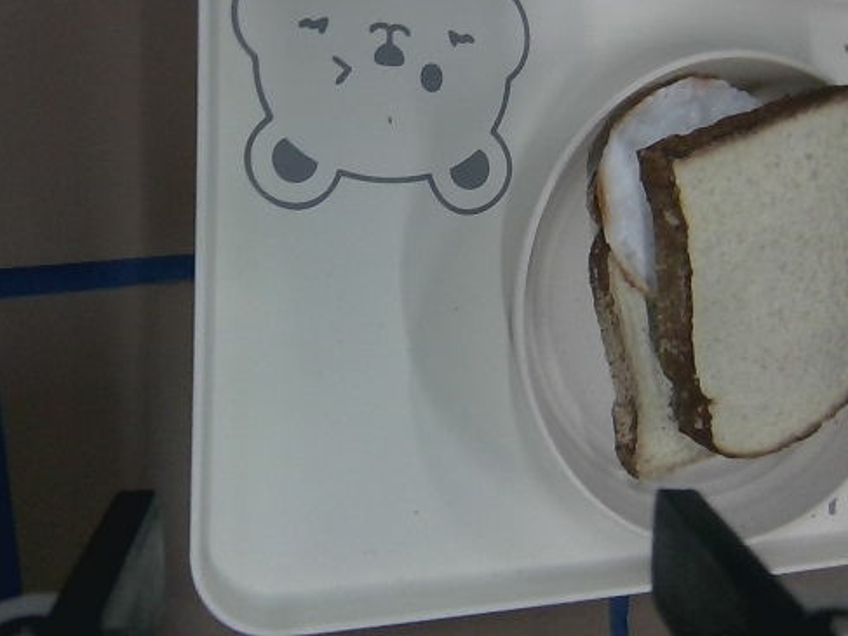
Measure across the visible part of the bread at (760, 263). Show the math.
Real size ≈ 13.1 cm
Edges: (758, 108), (763, 453)
Apparent size = sqrt((763 - 758)^2 + (453 - 108)^2) = 345 px
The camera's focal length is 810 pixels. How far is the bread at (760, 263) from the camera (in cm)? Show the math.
Depth = focal length * real size / apparent size = 810 * 13.1 / 345 = 30.8 cm
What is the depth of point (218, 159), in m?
0.277
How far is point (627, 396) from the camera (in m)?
0.306
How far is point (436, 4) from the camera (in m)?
0.293
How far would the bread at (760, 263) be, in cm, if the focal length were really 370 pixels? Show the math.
Depth = focal length * real size / apparent size = 370 * 13.1 / 345 = 14.0 cm
